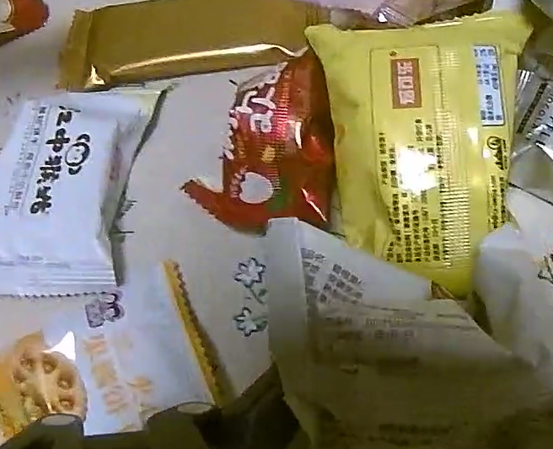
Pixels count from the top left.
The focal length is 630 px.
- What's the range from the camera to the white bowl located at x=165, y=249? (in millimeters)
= white bowl not visible
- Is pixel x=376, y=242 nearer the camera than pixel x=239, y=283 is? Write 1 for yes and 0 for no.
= 1
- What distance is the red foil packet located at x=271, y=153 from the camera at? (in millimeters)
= 172
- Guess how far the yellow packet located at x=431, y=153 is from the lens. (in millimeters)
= 151
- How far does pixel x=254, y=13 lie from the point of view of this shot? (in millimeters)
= 222
